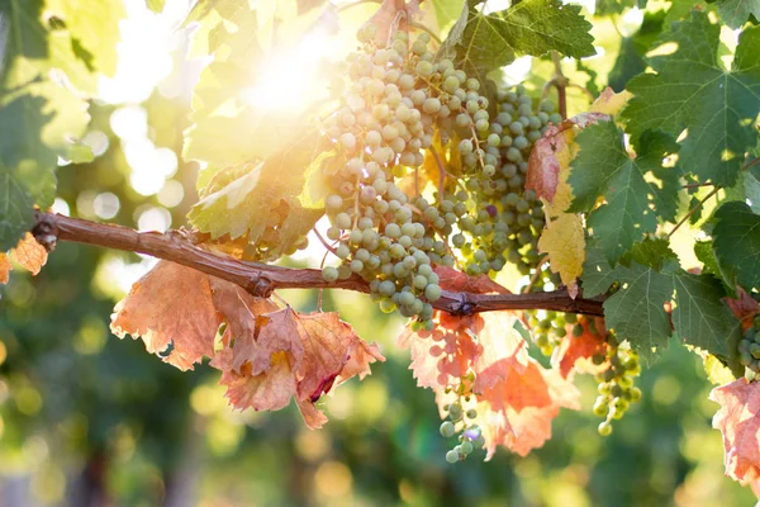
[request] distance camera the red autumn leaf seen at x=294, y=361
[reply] 103.0 centimetres, roughly.
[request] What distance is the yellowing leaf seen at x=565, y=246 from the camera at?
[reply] 105.6 centimetres or so.
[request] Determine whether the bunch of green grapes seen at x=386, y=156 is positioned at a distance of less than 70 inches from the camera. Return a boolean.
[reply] true
